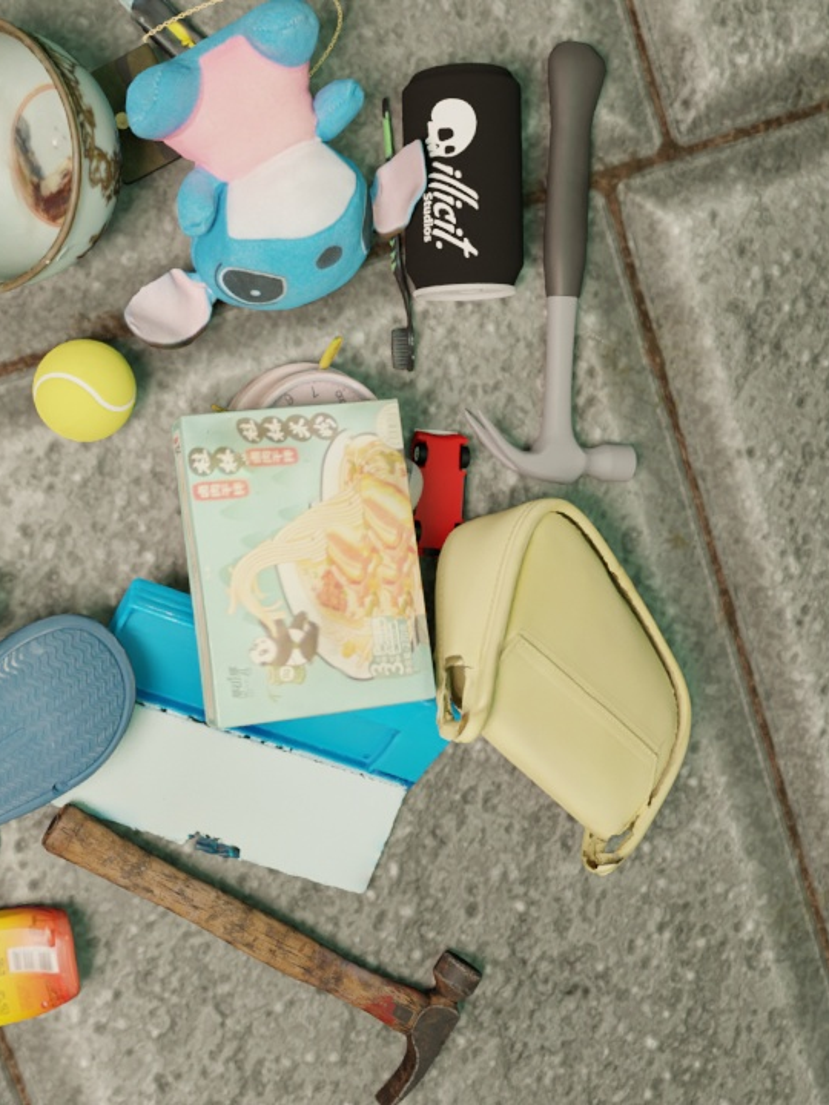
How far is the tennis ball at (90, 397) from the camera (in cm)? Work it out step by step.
Edges: (32, 390), (137, 390)
Physical size: about 6.8 cm
Size in pixels = 137 - 32 = 105 px
Focal length: about 1410 px
Depth = focal length * physical size / size in pixels = 1410 * 6.8 / 105 = 91.3 cm
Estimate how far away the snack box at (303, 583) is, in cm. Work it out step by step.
Edges: (284, 407), (319, 716)
Physical size: about 19.6 cm
Size in pixels = sqrt((319 - 284)^2 + (716 - 407)^2) = 311 px
Depth = focal length * physical size / size in pixels = 1410 * 19.6 / 311 = 88.9 cm
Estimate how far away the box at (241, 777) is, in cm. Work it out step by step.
Edges: (115, 608), (441, 754)
Physical size: about 24.4 cm
Size in pixels = sqrt((441 - 115)^2 + (754 - 608)^2) = 357 px
Depth = focal length * physical size / size in pixels = 1410 * 24.4 / 357 = 96.4 cm
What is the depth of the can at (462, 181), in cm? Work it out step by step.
Edges: (462, 62), (467, 300)
Physical size: about 16.1 cm
Size in pixels = sqrt((467 - 462)^2 + (300 - 62)^2) = 238 px
Depth = focal length * physical size / size in pixels = 1410 * 16.1 / 238 = 95.4 cm
